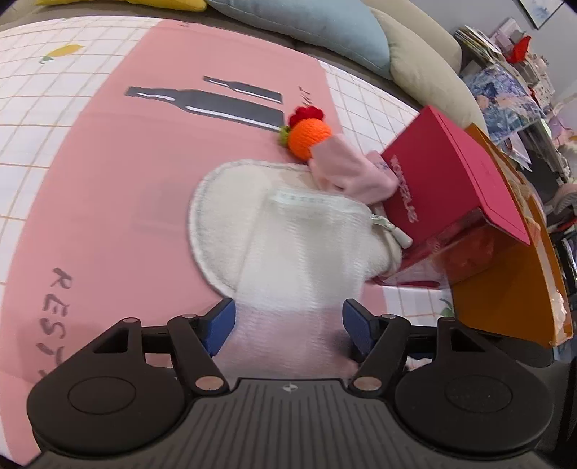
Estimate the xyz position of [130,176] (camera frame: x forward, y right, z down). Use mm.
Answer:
(170, -119, -48)

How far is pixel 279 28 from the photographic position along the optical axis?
0.398 m

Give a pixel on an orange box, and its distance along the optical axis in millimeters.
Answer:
(512, 285), 198 millimeters

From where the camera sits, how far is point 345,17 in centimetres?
39.8

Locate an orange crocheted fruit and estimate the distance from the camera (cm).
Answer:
[307,135], 22.6 cm

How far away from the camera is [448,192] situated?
0.161 m

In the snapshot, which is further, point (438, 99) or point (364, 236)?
point (438, 99)

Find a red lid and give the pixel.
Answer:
(444, 173)

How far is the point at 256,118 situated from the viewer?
257 millimetres

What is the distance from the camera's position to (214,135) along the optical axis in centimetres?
22.3

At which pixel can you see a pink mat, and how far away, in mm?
(119, 173), 167 mm

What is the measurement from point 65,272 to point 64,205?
1.99 inches

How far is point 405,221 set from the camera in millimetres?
198

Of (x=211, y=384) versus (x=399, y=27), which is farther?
(x=399, y=27)

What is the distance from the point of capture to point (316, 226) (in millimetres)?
196

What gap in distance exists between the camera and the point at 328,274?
7.64 inches

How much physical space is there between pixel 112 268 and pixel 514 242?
12.54 inches

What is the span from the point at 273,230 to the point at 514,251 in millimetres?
242

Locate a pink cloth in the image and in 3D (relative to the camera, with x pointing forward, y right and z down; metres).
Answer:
[346,173], at (0.189, 0.041, -0.049)

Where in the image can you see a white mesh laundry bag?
[289, 231]

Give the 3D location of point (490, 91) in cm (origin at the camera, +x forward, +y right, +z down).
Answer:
(65.8, 73.5, -55.0)

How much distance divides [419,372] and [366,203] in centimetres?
15.7

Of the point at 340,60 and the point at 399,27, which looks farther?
the point at 399,27
